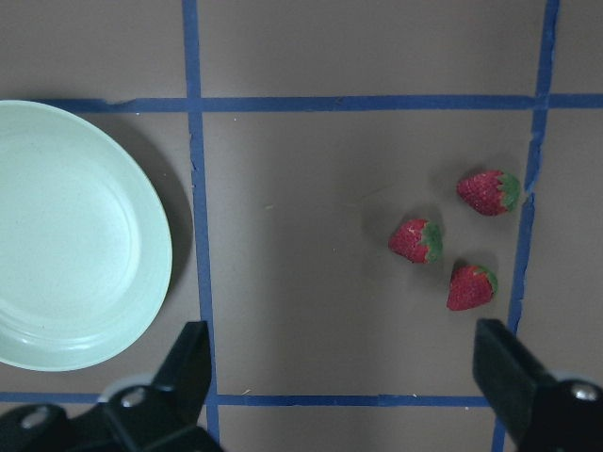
Could you estimate how far the surface at x=520, y=400 is from the camera in cm?
11.2 centimetres
Distance of the surface at x=291, y=230 from camera < 80 centimetres?
yes
Could you estimate how far the surface at x=364, y=241 is from the camera in cm?
32.5 centimetres
If I'm looking through this camera, how far away is the surface at x=347, y=187 in cm?
31.6 centimetres
So how far away from us is the surface at x=117, y=154 in this picture in cm?
29.8 centimetres
What's the z-distance of the surface at x=546, y=161 from the camera in cm?
30.9 centimetres
How much is the distance from the surface at x=520, y=400 to the surface at x=347, y=187 in cm?
21.8 centimetres
